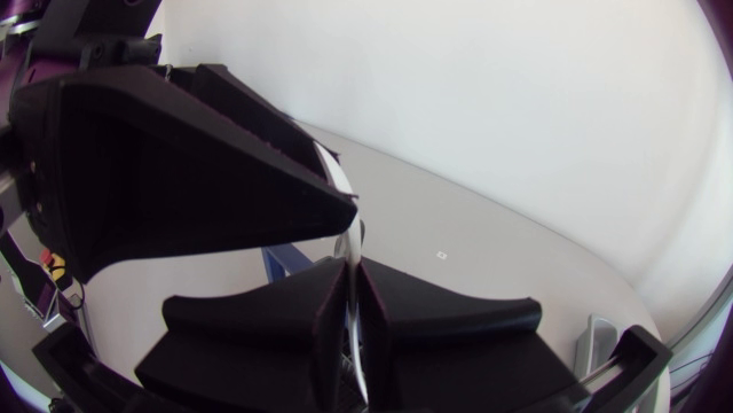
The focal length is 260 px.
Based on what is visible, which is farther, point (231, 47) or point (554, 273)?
point (231, 47)

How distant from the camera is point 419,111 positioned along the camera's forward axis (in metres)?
0.67

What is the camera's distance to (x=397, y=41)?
1.985 ft

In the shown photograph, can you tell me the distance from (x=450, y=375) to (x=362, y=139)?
0.82 m

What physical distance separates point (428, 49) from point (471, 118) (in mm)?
205

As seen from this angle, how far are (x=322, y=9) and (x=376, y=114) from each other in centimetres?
39.7

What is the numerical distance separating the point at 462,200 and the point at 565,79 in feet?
1.32

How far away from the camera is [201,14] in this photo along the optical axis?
1.12m

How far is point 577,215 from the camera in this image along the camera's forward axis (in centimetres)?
48.8

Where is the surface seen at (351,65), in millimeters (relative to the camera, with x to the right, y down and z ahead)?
(-16, -388, 729)

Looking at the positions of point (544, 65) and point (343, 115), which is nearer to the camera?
point (544, 65)

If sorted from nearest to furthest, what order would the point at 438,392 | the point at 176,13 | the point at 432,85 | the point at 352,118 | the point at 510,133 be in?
the point at 438,392
the point at 510,133
the point at 432,85
the point at 352,118
the point at 176,13

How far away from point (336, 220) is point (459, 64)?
615mm

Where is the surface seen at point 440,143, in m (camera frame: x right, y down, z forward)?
(0.229, -0.134, 0.675)

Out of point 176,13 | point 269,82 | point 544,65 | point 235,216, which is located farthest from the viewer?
point 176,13

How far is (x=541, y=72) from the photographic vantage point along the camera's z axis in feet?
1.40

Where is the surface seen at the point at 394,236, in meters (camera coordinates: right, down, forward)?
(0.076, 0.087, 0.511)

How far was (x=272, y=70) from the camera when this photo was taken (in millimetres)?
952

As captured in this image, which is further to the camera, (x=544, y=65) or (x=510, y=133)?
(x=510, y=133)

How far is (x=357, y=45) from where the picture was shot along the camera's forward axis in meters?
0.68

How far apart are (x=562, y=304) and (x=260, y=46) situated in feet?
4.29

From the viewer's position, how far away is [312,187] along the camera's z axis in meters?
0.07

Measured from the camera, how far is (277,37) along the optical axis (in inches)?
33.40
